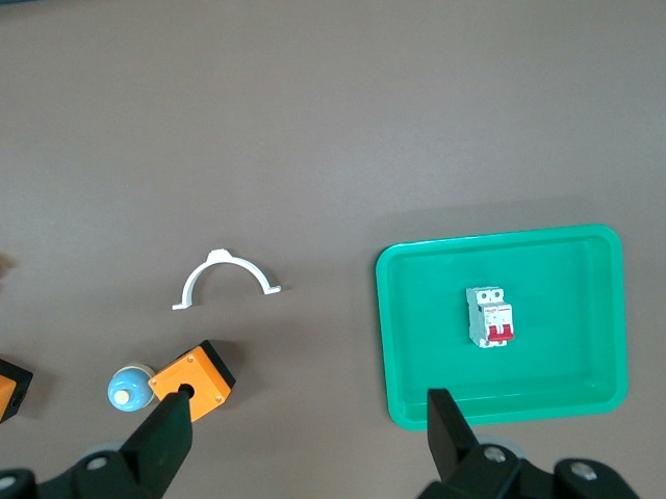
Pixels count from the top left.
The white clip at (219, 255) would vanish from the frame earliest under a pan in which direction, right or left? Right
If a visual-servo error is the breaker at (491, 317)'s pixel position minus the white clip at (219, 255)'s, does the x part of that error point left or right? Right
